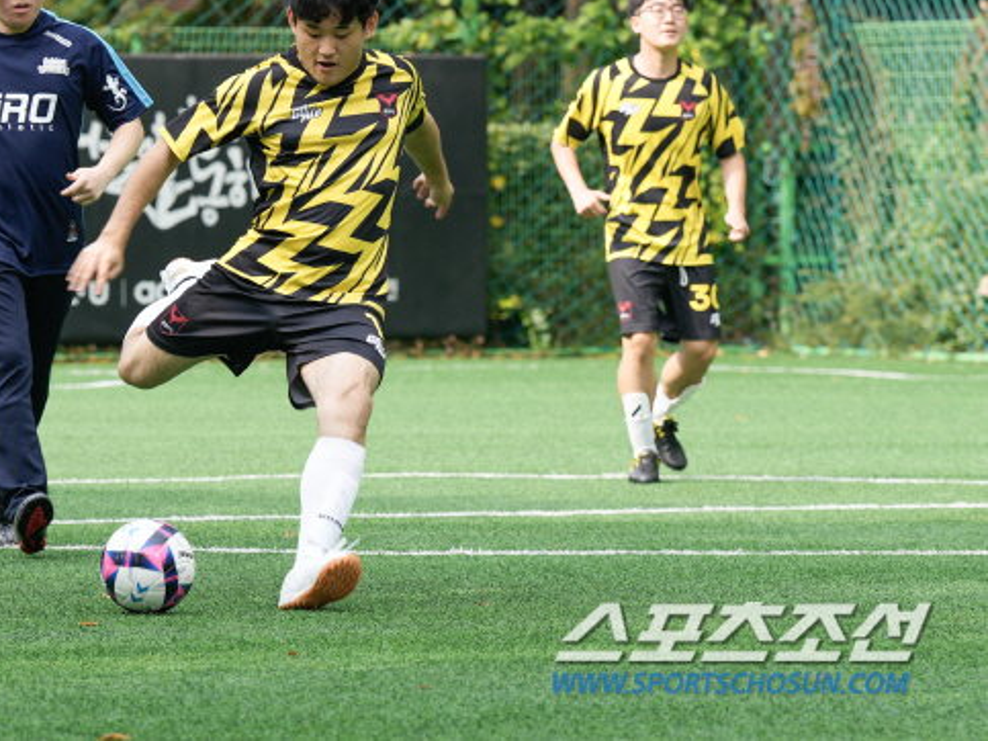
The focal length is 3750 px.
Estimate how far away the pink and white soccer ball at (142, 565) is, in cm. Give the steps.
Edge pixels: (100, 565), (195, 565)
True span ≈ 24.3 cm
Apparent span = 195 − 100 = 95 px
Depth = focal length × true span / apparent span = 3750 × 24.3 / 95 = 959.2 cm
